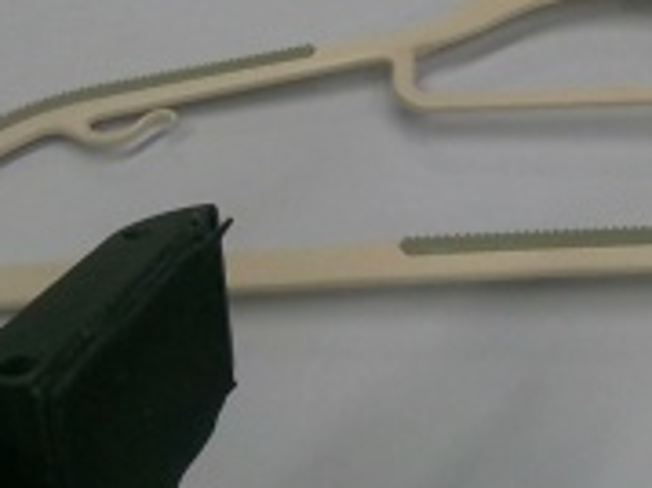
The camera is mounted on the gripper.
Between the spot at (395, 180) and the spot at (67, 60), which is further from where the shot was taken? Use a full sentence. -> Between the spot at (67, 60) and the spot at (395, 180), the one lying at greater depth is the spot at (67, 60).
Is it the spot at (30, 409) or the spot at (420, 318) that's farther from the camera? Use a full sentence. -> Of the spot at (30, 409) and the spot at (420, 318), the camera is farther from the spot at (420, 318).
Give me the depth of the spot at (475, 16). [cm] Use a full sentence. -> The range from the camera to the spot at (475, 16) is 24.6 cm.
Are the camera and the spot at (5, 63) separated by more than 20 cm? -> yes
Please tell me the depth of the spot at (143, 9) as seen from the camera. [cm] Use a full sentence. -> Seen from the camera, the spot at (143, 9) lies at a depth of 26.5 cm.
